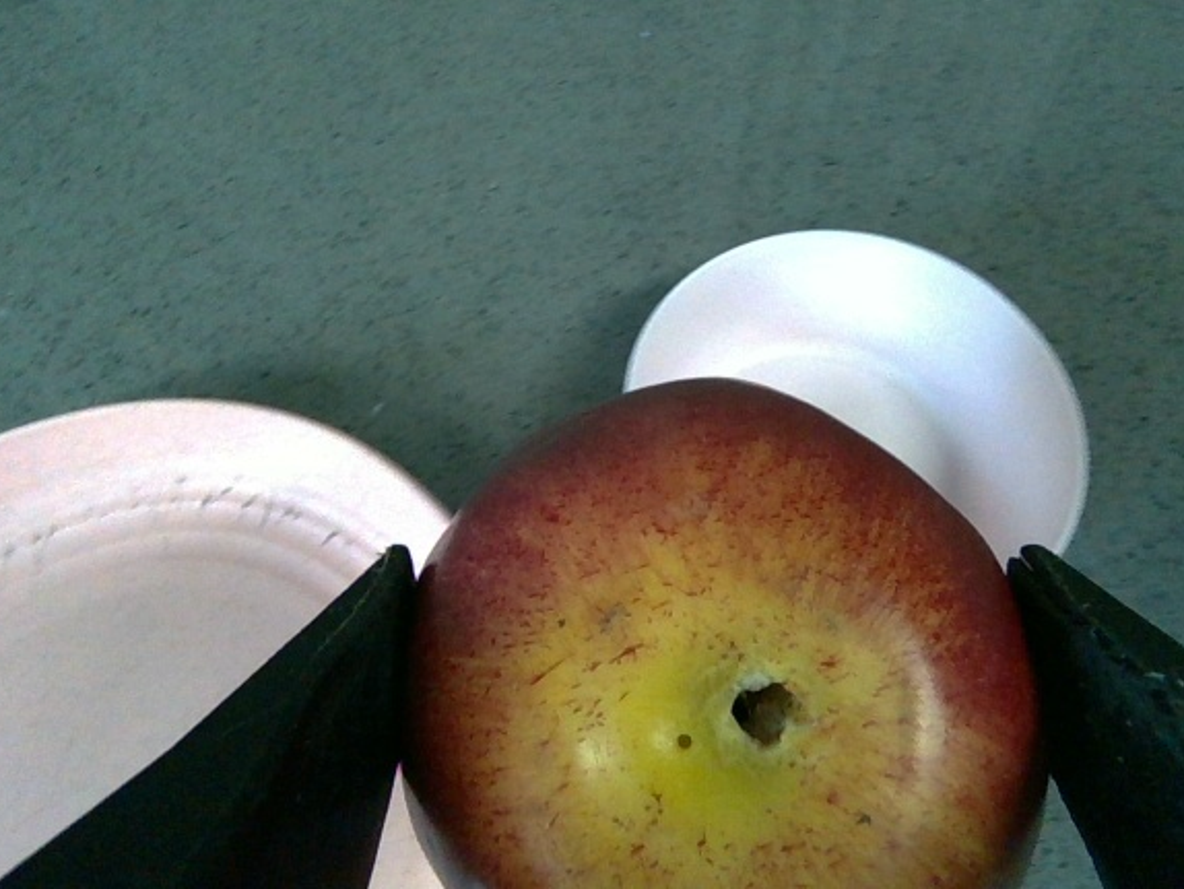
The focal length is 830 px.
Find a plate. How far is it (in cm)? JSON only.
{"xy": [871, 326], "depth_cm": 26.0}
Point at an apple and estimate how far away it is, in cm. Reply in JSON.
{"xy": [716, 650], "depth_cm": 7.7}
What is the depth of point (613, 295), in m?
0.29
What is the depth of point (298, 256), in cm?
30.3
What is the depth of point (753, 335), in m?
0.26
